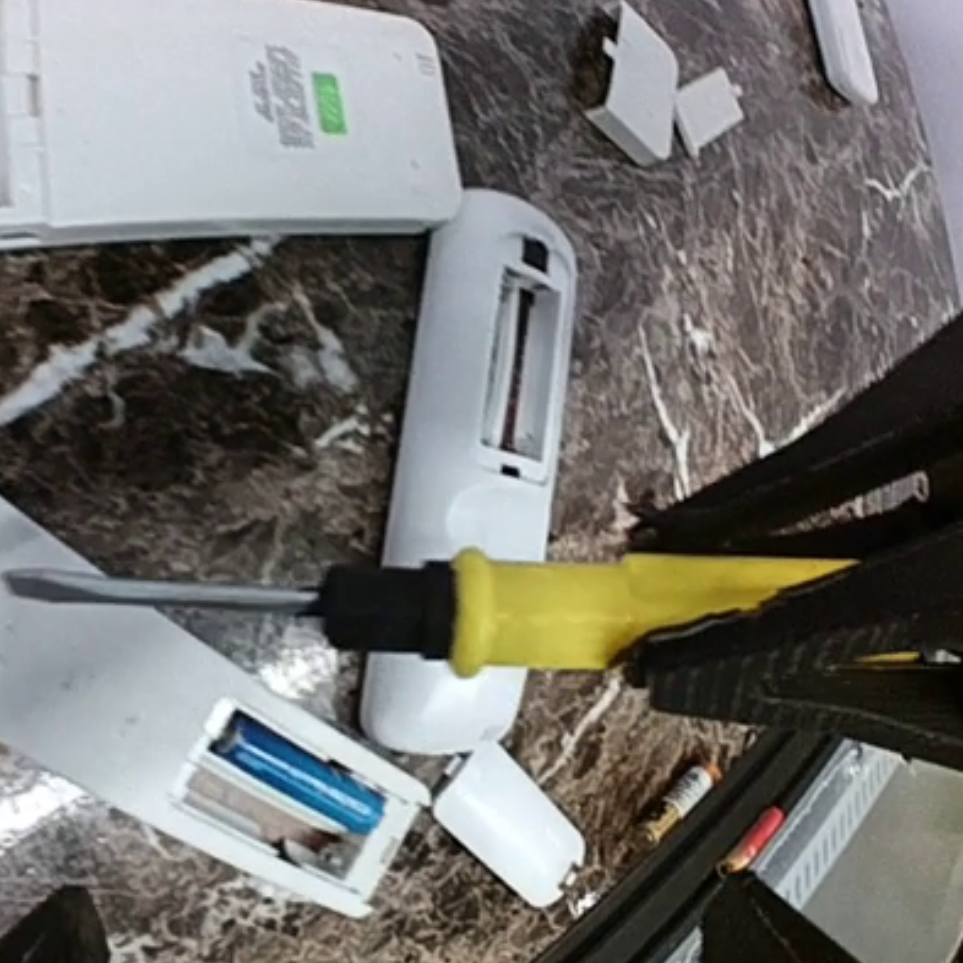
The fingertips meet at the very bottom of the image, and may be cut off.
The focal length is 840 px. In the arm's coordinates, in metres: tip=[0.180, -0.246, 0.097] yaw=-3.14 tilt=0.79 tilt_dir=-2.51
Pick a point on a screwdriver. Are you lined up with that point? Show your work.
Screwdriver: pixel (476, 611)
Spot straight below the gripper: (174, 787)
Error right in the image ~ 0.020 m
Error up in the image ~ 0.037 m
Image right, in the arm's axes = (cos(yaw), sin(yaw)) = (cos(-3.14), sin(-3.14)) = (-1.000, -0.002)
Image up, in the arm's axes = (-sin(yaw), cos(yaw)) = (0.002, -1.000)
Move = error right * image right + error up * image up = 0.020 * (-1.000, -0.002) + 0.037 * (0.002, -1.000) = (-0.020, -0.037) m
Goal = tip + move = (0.180, -0.246) + (-0.020, -0.037) = (0.160, -0.283) m
Length of the move = sqrt((-0.020)**2 + (-0.037)**2) = 0.042 m
Lined up (within 0.02 m)? 0.042 >= 0.02, so no
